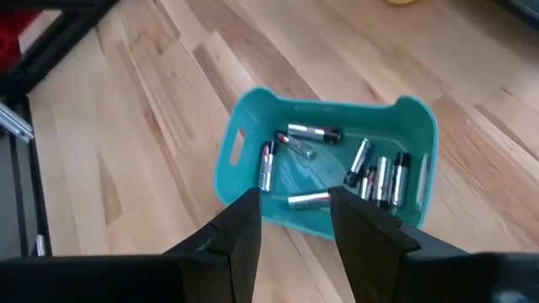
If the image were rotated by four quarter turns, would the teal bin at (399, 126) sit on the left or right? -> right
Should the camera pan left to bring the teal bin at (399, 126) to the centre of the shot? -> no
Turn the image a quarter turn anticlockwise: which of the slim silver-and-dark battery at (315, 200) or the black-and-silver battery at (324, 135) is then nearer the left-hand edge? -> the black-and-silver battery
